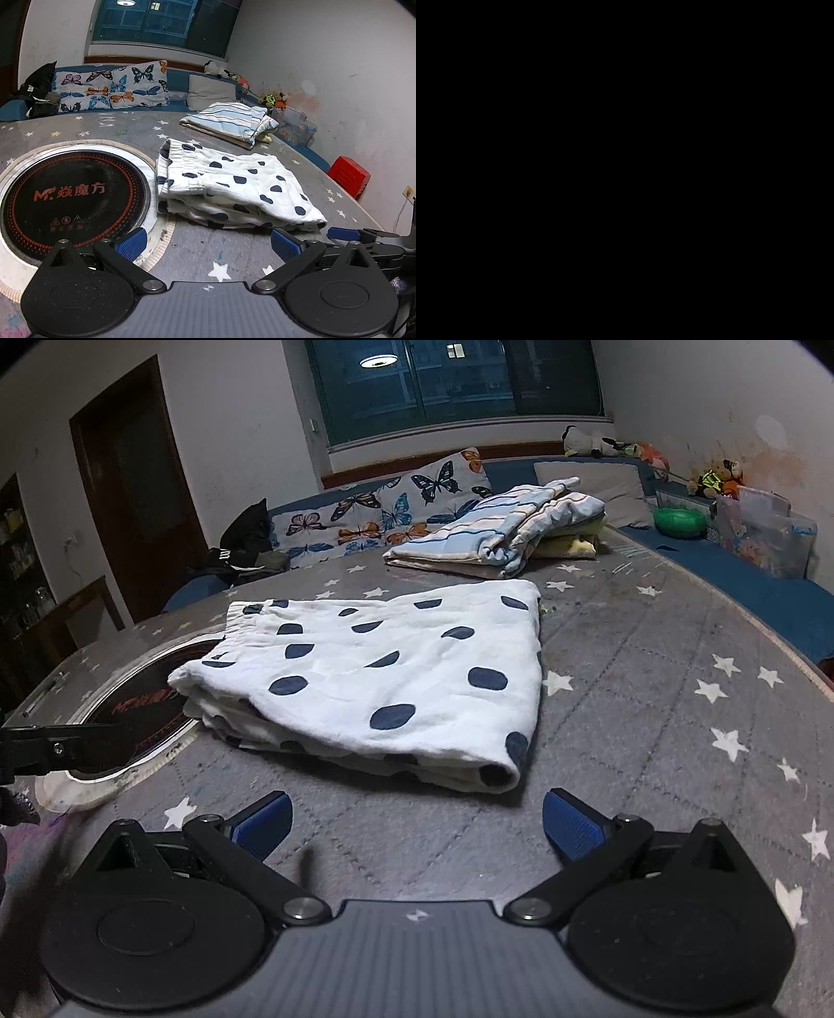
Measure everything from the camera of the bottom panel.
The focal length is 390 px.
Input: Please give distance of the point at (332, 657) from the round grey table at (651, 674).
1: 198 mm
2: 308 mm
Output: 1
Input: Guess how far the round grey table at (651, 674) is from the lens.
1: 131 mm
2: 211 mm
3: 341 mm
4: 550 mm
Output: 2
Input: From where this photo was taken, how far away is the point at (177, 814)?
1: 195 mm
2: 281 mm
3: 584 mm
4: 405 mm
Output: 1
